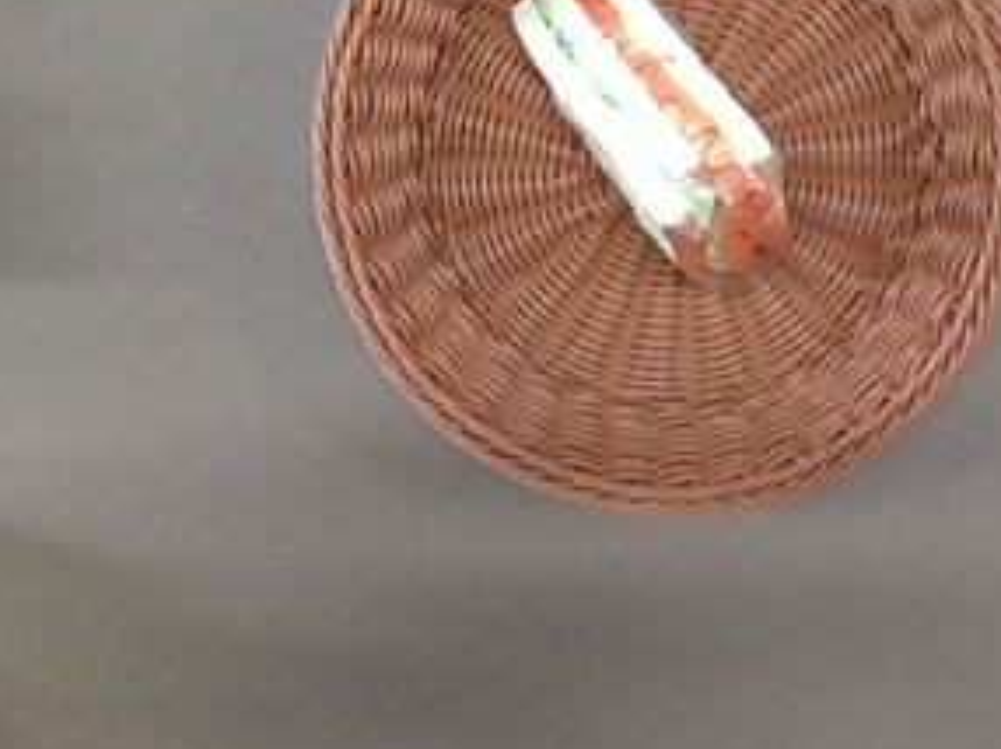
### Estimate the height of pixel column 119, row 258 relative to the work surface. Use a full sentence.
Measured up from the work surface, pixel column 119, row 258 is at 0 mm.

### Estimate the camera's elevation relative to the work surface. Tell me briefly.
The camera is 616 mm above the work surface.

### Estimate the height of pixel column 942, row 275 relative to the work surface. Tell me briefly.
Pixel column 942, row 275 is 36 mm above the work surface.

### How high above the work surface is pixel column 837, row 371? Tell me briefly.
Pixel column 837, row 371 is 22 mm above the work surface.

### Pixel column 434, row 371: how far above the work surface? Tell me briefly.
Pixel column 434, row 371 is 49 mm above the work surface.

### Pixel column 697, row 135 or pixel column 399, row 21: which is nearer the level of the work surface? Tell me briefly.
The one that's lower is pixel column 399, row 21.

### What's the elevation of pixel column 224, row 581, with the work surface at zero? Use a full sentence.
Measured up from the work surface, pixel column 224, row 581 is at 0 mm.

